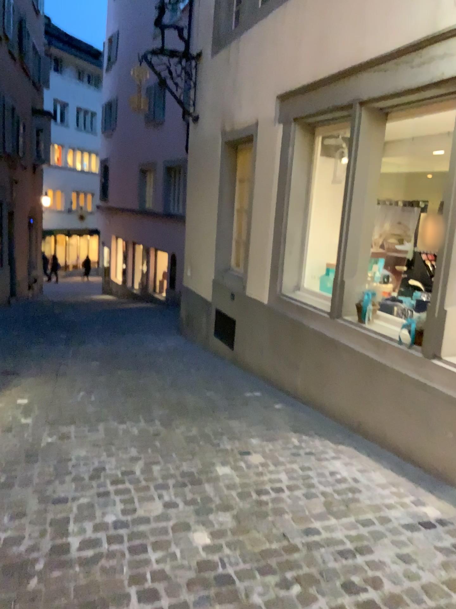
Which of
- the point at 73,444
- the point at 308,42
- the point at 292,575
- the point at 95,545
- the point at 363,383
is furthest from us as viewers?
the point at 308,42

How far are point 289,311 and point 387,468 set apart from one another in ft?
6.49

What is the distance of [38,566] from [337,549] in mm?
1279

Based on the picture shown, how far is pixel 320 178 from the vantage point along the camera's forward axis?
14.9ft

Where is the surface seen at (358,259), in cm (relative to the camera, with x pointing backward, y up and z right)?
(-404, 31, 105)

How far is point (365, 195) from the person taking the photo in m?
3.96

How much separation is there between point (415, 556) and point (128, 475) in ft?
5.22

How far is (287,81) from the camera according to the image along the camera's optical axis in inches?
196

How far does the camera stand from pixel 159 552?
7.22ft

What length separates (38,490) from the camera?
2.77m

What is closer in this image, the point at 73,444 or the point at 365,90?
the point at 73,444

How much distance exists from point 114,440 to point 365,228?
2476 millimetres

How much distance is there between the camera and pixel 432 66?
3.13 meters

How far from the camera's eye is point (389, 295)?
4020 mm

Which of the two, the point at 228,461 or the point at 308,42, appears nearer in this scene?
the point at 228,461

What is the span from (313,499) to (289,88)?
3.79 m

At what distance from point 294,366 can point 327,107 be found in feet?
7.54

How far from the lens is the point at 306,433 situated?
3.79m

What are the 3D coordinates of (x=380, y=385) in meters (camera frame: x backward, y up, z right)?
(-3.56, -0.61, 1.07)

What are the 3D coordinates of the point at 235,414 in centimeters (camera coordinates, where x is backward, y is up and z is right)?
(-421, -96, 7)

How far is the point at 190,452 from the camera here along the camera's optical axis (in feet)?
11.0

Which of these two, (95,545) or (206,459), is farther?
(206,459)

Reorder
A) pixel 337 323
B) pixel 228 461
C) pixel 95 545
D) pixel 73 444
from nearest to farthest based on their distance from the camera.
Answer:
pixel 95 545 < pixel 228 461 < pixel 73 444 < pixel 337 323
